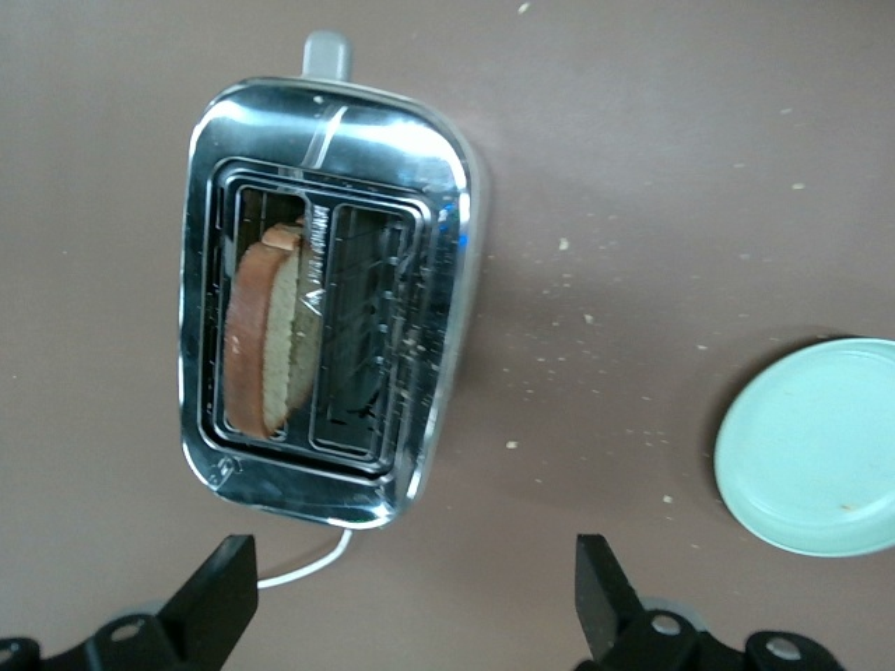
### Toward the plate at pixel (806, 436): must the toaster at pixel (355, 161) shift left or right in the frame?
right

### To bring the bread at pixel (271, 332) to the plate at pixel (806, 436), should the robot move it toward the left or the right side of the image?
right

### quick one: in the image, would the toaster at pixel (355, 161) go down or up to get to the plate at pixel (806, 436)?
down

